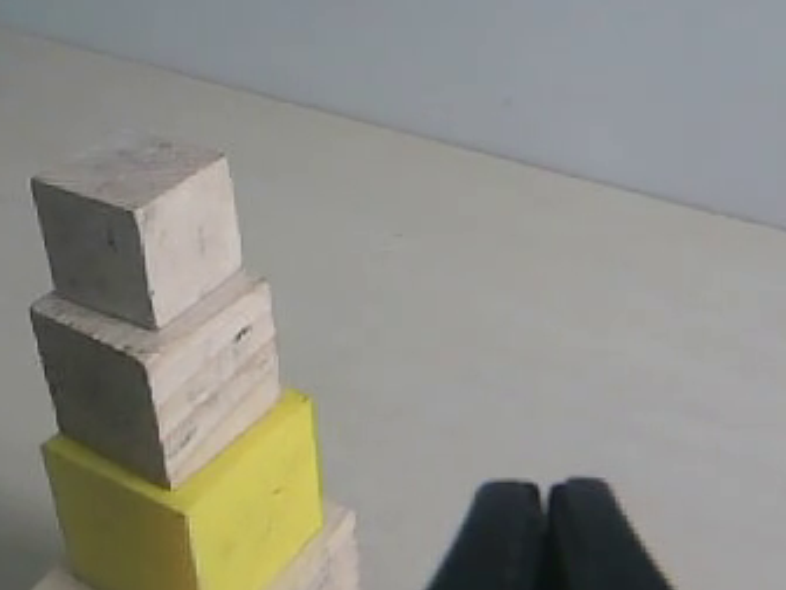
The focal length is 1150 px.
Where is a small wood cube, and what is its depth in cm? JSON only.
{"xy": [141, 232], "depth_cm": 31.2}
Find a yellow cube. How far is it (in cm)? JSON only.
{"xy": [188, 553], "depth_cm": 34.9}
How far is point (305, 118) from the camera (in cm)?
85.2
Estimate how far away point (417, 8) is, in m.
0.79
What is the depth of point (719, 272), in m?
0.70
